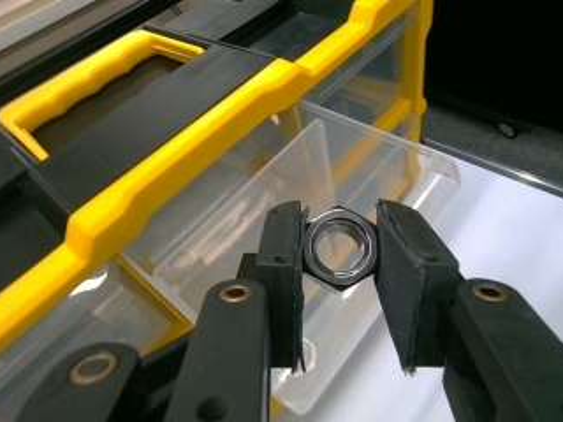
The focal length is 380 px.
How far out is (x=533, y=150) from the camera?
1.20 metres

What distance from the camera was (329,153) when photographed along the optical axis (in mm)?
214

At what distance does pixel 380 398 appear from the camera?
1.212 ft

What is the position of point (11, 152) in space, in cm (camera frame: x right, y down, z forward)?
(-13.5, -3.0, 19.7)

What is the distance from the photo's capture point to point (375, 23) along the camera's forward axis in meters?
0.22

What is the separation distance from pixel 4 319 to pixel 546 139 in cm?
147.2

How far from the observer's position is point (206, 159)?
0.581 ft

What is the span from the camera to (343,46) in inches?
8.26

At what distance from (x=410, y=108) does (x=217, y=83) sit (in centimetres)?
18.4

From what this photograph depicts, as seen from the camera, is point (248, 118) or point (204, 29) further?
point (204, 29)

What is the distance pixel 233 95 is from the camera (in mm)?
184

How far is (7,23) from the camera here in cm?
98.8

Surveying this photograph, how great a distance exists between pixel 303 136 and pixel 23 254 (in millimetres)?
134

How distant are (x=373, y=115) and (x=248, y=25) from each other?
0.382 feet

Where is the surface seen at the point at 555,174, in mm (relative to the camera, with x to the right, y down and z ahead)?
(847, -112, 1133)

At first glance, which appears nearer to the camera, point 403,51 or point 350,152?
point 350,152

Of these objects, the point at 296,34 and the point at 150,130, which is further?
the point at 296,34

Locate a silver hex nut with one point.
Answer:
(342, 247)
